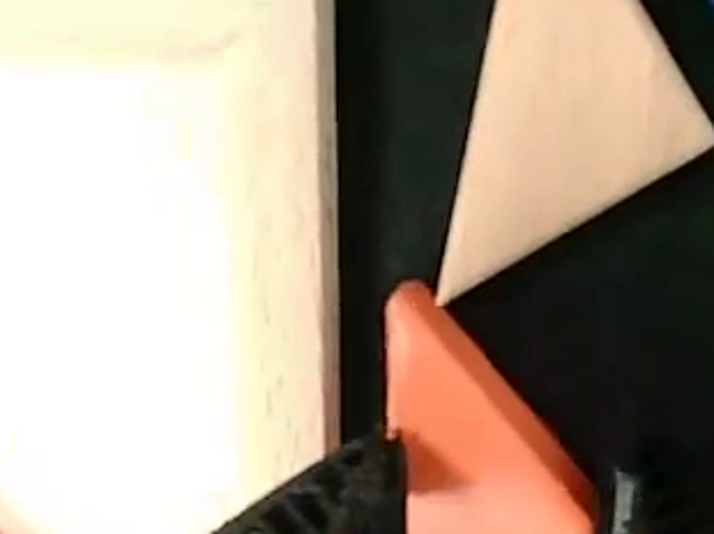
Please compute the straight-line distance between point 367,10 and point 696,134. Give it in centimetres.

About 3.8 centimetres, straight-line.

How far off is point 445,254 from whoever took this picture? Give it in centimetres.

12.3 centimetres or so.

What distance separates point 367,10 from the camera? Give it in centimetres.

The depth is 11.5 centimetres.

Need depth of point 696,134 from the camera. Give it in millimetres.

Close to 106 millimetres.

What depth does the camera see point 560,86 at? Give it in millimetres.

Roughly 108 millimetres.

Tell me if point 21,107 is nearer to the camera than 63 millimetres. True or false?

false

